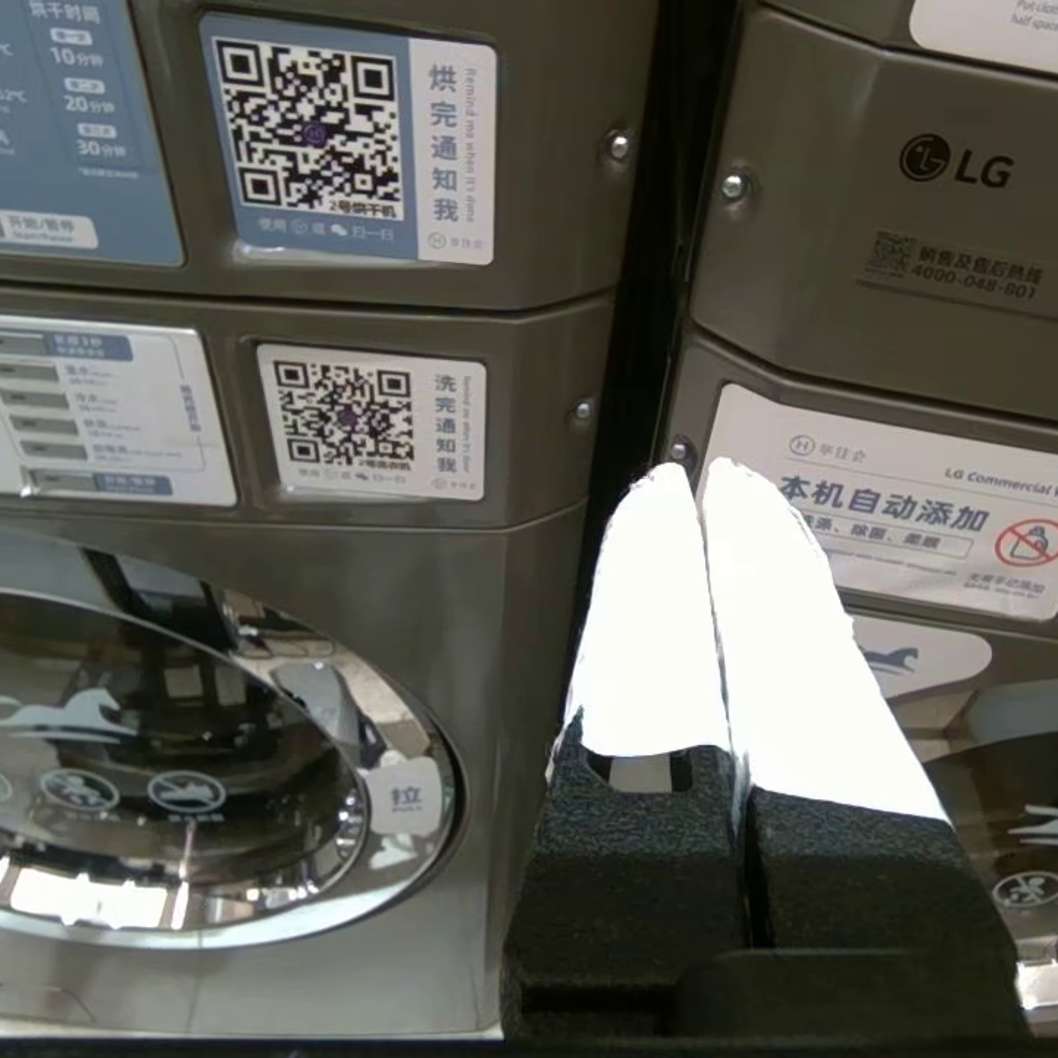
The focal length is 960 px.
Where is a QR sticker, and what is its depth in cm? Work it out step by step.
Location: (376, 416)
Edge pixels: (269, 422), (484, 422)
Size in the image = 484 − 269 = 215 px
True size ≈ 10.0 cm
Depth = focal length × true size / size in the image = 960 × 10.0 / 215 = 44.7 cm
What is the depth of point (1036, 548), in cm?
46.2
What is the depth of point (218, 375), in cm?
42.6
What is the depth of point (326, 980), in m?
0.969
